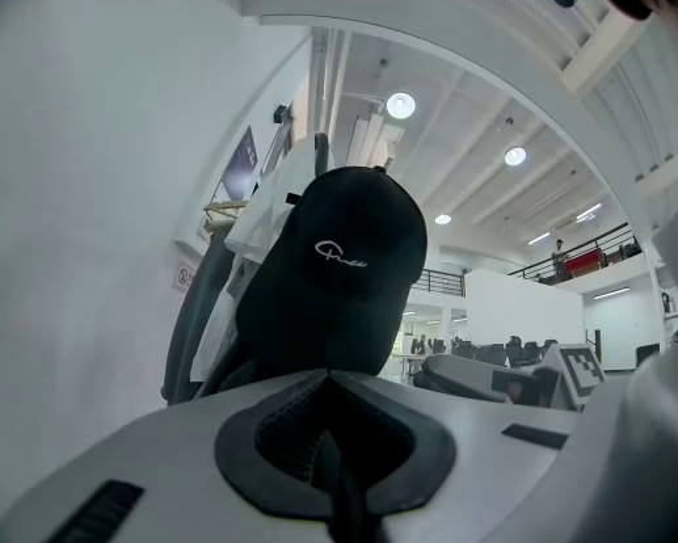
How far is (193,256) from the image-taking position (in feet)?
2.502

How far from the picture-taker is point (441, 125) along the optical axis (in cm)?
375.6

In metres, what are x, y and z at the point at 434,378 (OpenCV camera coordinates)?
(0.091, 0.099, 0.163)

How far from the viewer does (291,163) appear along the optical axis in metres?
0.372

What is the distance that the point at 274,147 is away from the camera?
2570 millimetres

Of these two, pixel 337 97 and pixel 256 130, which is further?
pixel 337 97

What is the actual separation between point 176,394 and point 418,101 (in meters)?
5.258

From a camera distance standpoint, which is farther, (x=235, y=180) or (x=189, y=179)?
(x=235, y=180)

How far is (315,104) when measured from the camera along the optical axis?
289.3cm

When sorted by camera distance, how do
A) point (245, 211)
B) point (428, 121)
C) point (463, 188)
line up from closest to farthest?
1. point (245, 211)
2. point (428, 121)
3. point (463, 188)

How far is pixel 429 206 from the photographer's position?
7012 millimetres

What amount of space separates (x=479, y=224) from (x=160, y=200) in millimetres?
9160

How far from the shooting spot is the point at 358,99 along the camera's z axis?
10.353ft

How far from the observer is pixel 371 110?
337.2cm

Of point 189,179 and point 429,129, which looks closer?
point 189,179

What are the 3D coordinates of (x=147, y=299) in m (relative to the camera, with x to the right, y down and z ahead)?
(-0.661, 0.095, 0.509)

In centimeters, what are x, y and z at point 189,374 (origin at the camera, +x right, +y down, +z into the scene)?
(-34.1, 23.8, 35.2)

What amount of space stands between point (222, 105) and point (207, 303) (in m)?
0.933

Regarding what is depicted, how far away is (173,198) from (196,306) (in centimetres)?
46.6

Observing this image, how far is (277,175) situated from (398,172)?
6243mm

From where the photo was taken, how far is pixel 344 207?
0.154 metres

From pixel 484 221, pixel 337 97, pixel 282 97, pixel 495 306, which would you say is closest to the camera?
pixel 282 97

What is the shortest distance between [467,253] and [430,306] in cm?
291.5
